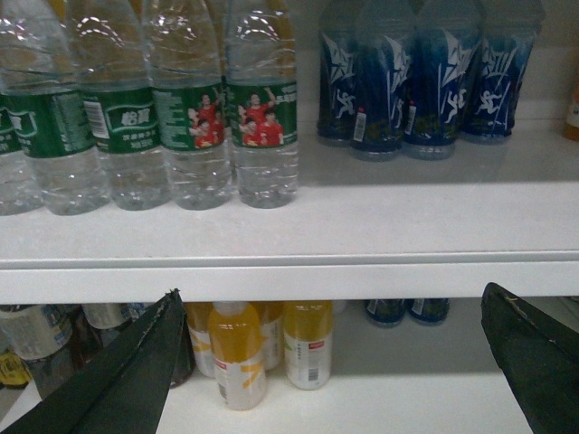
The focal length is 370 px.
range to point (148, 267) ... 28.9 cm.
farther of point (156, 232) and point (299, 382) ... Point (299, 382).
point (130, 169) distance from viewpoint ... 33.6 cm.
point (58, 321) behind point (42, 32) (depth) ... 16.4 cm.
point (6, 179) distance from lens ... 33.9 cm.
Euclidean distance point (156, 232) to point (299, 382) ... 31.3 cm.
